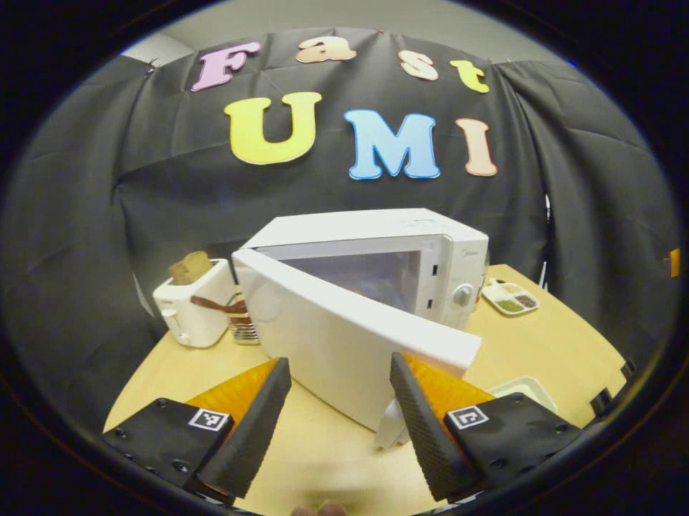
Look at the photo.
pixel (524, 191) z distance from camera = 814 mm
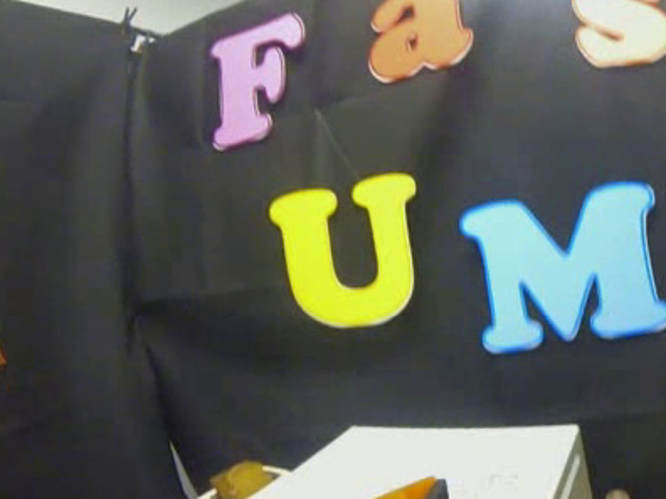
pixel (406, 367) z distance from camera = 973 mm
